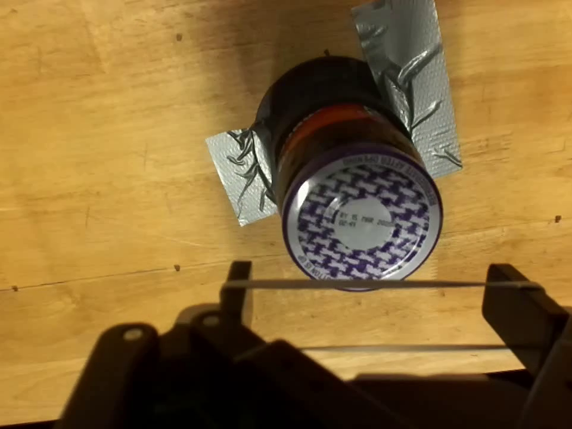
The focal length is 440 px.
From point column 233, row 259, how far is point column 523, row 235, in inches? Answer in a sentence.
The direct distance between point column 233, row 259 and point column 523, row 235 works out to 8.8 inches.

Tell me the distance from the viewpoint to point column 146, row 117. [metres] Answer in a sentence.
From the lens, point column 146, row 117 is about 0.292 metres away.

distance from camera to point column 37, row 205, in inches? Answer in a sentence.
The z-distance from the camera to point column 37, row 205 is 12.7 inches.

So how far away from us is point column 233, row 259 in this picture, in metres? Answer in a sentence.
The distance between the lens and point column 233, row 259 is 0.343 metres.

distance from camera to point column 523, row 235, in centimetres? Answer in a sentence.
Relative to the camera, point column 523, row 235 sits at a depth of 33.2 centimetres.

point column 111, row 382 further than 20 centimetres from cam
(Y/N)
N

